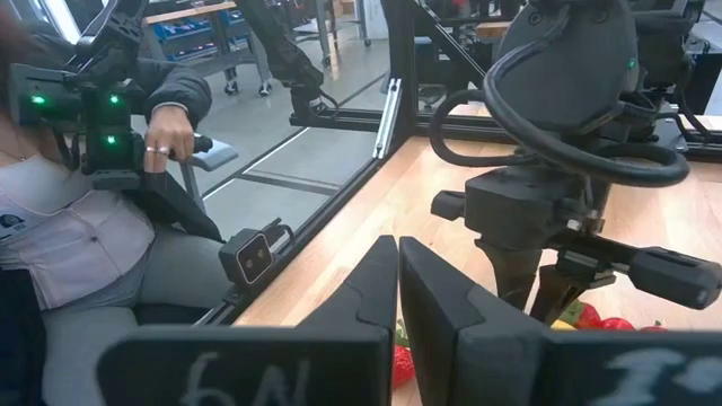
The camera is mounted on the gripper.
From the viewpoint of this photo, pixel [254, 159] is 2.82 metres away.
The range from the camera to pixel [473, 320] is 0.06 metres.
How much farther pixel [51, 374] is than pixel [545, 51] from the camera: 0.40 metres.
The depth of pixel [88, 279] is 0.66 metres.
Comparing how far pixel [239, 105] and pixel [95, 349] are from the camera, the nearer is pixel [95, 349].
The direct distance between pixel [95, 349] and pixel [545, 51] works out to 0.76 metres.
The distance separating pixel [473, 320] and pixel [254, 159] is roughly 2.90 metres.
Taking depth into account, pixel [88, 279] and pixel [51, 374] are 0.16 metres apart.
